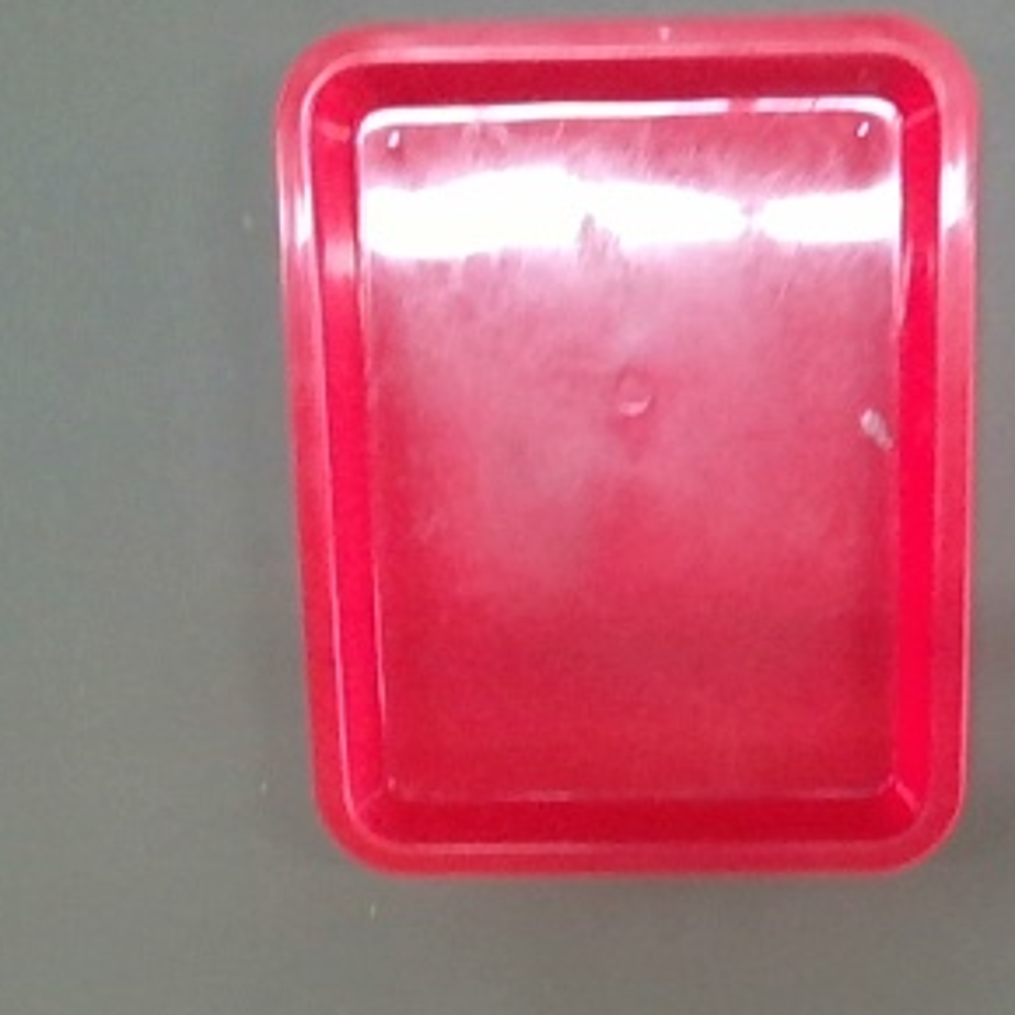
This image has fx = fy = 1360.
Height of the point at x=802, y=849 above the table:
3.0 centimeters.
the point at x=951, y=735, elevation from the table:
2.6 centimeters.
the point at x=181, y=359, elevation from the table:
0.0 centimeters.
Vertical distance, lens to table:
56.0 centimeters.
